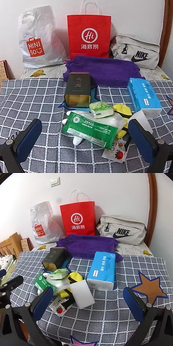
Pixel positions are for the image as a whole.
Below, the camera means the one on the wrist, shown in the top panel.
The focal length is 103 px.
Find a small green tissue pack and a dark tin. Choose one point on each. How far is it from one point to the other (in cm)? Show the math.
Small green tissue pack: pixel (100, 111), depth ≈ 25.3 cm
Dark tin: pixel (77, 89), depth ≈ 30.9 cm
Gap in the image plane ≈ 8.1 cm
Depth gap = 30.9 − 25.3 = 5.6 cm
Total distance = √(gap in the image plane² + depth gap²) = √(8.1² + 5.6²) = 9.8 cm
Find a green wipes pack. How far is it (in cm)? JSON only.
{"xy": [89, 129], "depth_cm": 23.2}
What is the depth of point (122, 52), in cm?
53.8
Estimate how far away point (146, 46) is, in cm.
51.6
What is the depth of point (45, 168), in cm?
18.4
